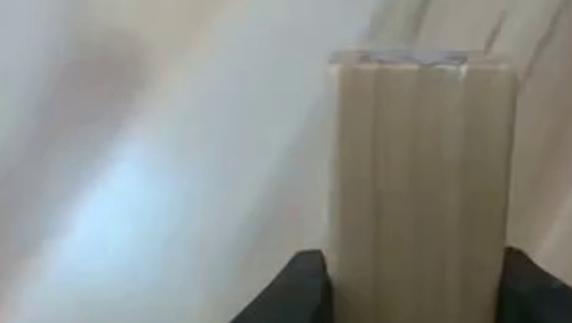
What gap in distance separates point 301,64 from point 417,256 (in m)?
0.123

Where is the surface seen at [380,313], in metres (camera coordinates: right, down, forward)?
(0.014, 0.022, 0.094)

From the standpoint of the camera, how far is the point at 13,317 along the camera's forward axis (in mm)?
188

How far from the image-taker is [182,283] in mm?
194

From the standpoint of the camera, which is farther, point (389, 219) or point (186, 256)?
point (186, 256)

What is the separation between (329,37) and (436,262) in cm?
12.9

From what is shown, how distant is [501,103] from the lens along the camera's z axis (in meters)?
0.085

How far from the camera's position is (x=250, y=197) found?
0.654 feet

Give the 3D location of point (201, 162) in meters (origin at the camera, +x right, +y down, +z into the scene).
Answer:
(-0.025, 0.000, 0.199)

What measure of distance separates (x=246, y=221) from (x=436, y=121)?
11.8 cm

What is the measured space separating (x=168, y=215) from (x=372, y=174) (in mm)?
116

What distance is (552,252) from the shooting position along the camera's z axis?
8.18 inches

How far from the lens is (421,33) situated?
0.696 feet

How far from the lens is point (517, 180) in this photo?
0.687 ft

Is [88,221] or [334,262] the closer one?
[334,262]

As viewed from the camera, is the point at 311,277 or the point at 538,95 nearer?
the point at 311,277

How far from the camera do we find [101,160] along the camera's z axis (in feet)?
0.643
